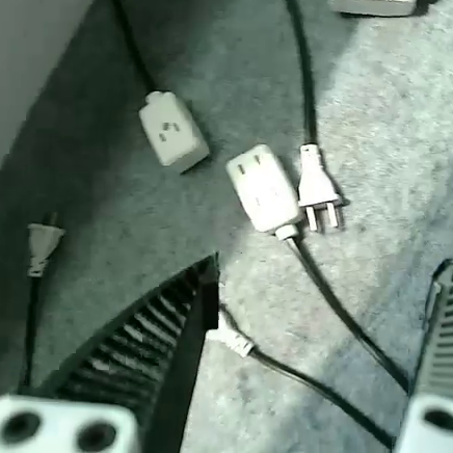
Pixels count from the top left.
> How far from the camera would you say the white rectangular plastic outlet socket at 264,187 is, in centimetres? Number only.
27.4
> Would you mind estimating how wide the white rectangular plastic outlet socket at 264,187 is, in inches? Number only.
1.2
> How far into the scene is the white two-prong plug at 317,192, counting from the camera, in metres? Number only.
0.272
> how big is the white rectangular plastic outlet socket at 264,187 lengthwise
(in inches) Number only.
1.9
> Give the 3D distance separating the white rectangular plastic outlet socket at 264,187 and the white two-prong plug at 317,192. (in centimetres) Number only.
3.1
